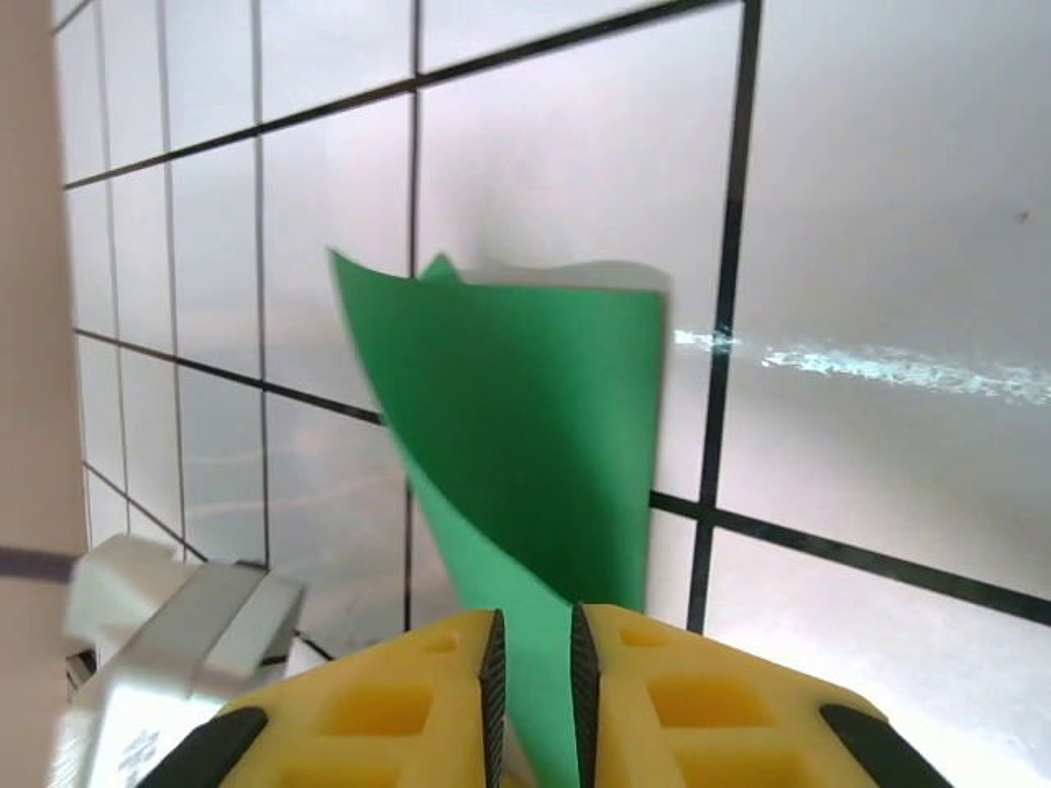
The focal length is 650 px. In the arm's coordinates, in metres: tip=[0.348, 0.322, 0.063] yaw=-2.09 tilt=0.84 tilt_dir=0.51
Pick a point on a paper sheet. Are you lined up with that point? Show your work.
Paper sheet: pixel (526, 429)
Where the gripper would land if it went straight down: (720, 554)
Gap right in the image ≈ -0.052 m
Gap up in the image ≈ 0.022 m
Image right, in the arm's axes = (cos(yaw), sin(yaw)) = (cos(-2.09), sin(-2.09)) = (-0.496, -0.868)
Image up, in the arm's axes = (-sin(yaw), cos(yaw)) = (0.868, -0.496)
Move = gap right × image right + gap up × image up = -0.052 × (-0.496, -0.868) + 0.022 × (0.868, -0.496) = (0.045, 0.034) m
Target = tip + move = (0.348, 0.322) + (0.045, 0.034) = (0.393, 0.356) m
Length of the move = √(0.045² + 0.034²) = 0.056 m
Lined up (within 0.02 m)? 0.056 ≥ 0.02, so no
